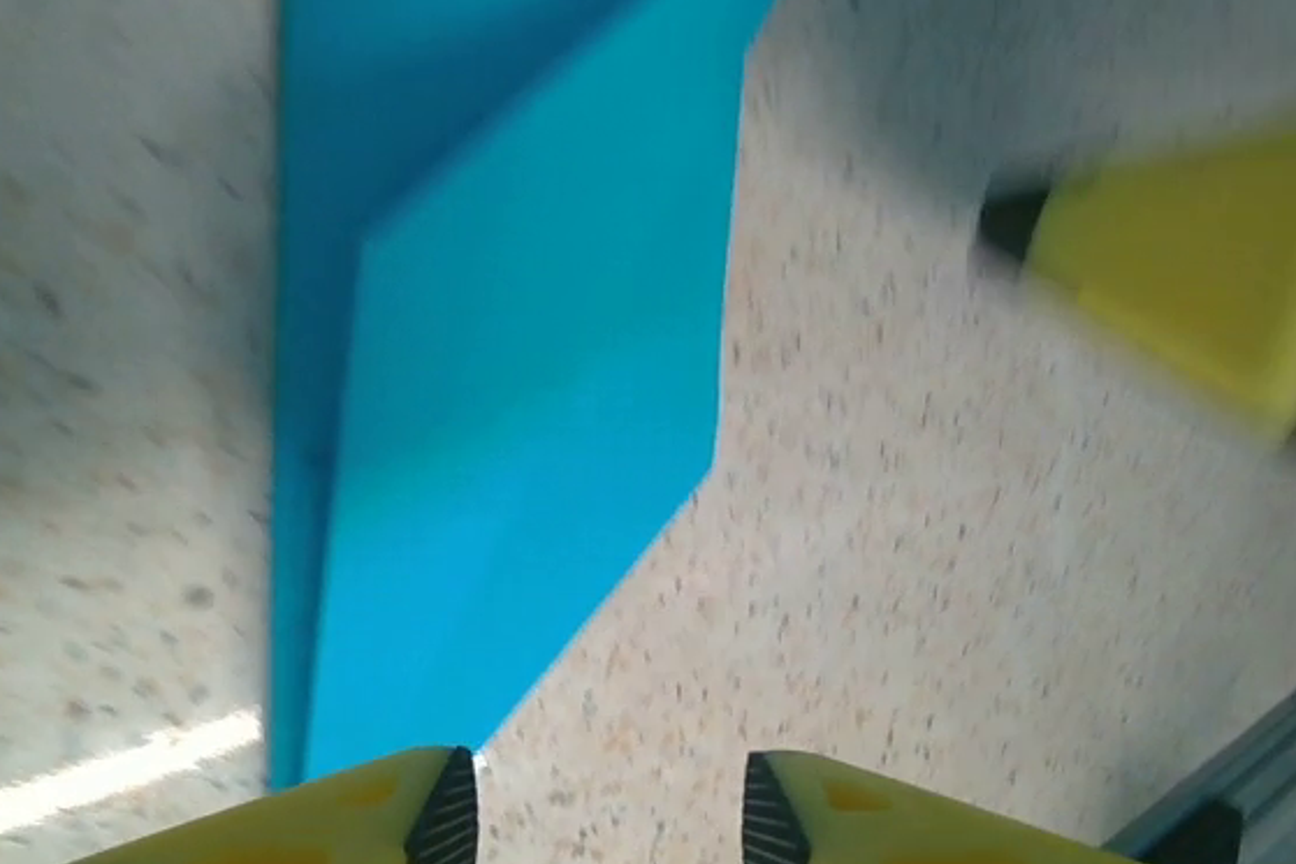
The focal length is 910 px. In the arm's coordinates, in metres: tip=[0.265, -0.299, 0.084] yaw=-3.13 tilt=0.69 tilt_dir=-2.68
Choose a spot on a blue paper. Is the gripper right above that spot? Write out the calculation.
Blue paper: at (511, 82)
Spot straight below the gripper: (357, 605)
Offset right in the picture ≈ 0.034 m
Offset up in the picture ≈ 0.087 m
Picture right, in the arm's axes = (cos(yaw), sin(yaw)) = (cos(-3.13), sin(-3.13)) = (-1.000, -0.012)
Picture up, in the arm's axes = (-sin(yaw), cos(yaw)) = (0.012, -1.000)
Move = offset right · picture right + offset up · picture up = 0.034 · (-1.000, -0.012) + 0.087 · (0.012, -1.000) = (-0.033, -0.087) m
Goal = tip + move = (0.265, -0.299) + (-0.033, -0.087) = (0.232, -0.386) m
Length of the move = √((-0.033)² + (-0.087)²) = 0.093 m
Lined up (within 0.02 m)? 0.093 ≥ 0.02, so no
